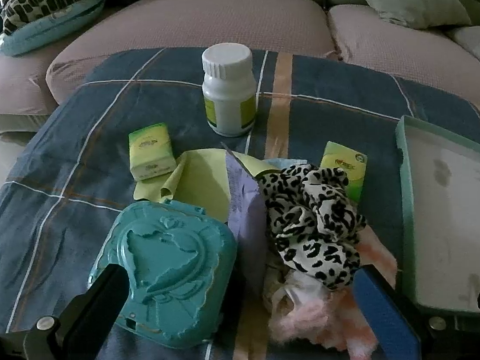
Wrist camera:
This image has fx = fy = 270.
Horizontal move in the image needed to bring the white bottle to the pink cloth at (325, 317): right.
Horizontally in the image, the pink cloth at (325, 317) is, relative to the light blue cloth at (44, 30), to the right.
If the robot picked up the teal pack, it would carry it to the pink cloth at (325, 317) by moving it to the right in the frame.
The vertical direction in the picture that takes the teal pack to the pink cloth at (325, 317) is down.
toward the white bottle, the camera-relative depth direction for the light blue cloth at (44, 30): closer
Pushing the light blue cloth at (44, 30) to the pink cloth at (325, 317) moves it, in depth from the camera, closer
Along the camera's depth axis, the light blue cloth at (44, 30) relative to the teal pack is farther.
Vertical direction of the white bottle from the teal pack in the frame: up
